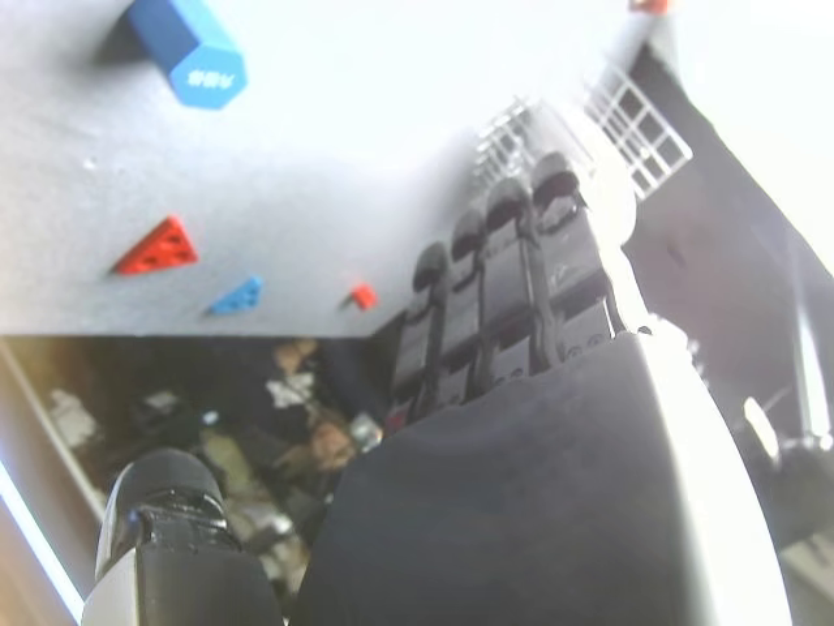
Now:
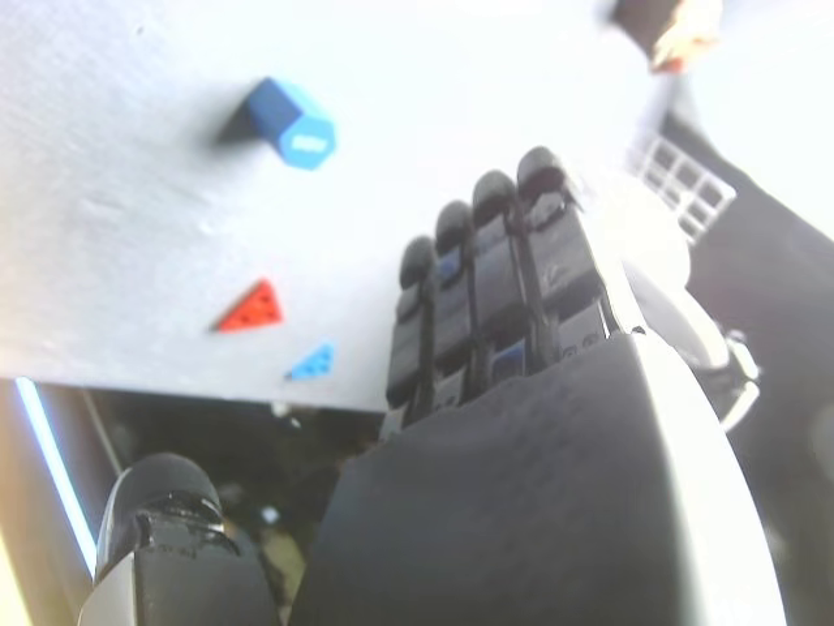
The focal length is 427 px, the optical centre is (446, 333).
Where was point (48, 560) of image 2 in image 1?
out of view
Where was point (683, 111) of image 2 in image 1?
[657, 47]
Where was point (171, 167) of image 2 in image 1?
[33, 95]
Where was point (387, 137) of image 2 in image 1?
[318, 61]
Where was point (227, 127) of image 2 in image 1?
[103, 45]
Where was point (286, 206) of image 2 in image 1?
[191, 138]
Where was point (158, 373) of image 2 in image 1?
[51, 317]
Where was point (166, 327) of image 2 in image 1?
[54, 272]
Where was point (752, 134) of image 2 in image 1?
[721, 87]
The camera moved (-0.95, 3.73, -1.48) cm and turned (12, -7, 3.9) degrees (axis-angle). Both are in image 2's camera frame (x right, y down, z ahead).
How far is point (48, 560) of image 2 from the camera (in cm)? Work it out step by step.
In image 1: out of view, so can't triangulate
Estimated depth ≈ 40.7 cm
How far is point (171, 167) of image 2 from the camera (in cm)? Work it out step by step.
In image 1: (33, 95)
Lens distortion: too large to triangulate
Estimated depth ≈ 21.6 cm
